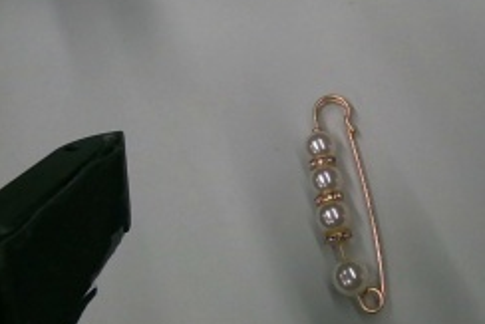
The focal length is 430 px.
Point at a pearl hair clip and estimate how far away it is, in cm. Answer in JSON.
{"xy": [350, 277], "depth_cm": 13.6}
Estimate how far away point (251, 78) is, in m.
0.177
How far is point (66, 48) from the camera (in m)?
0.202
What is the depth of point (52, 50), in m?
0.203
